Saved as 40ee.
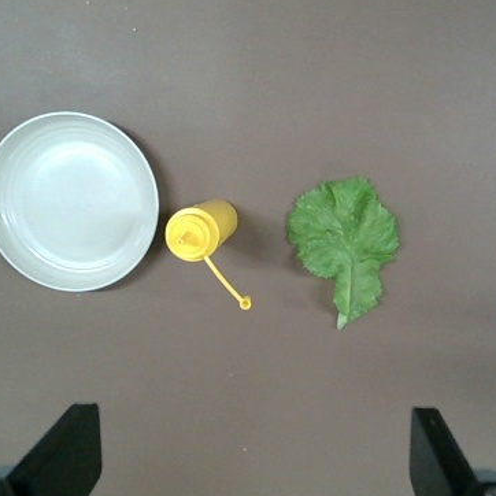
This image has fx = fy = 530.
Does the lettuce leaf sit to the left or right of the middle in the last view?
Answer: right
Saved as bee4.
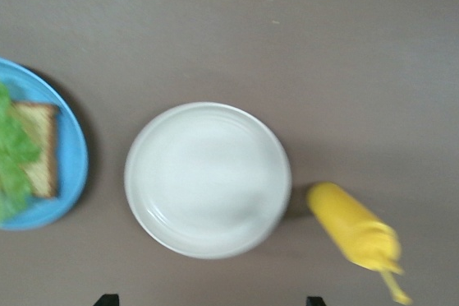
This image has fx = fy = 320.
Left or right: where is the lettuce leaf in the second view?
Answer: left
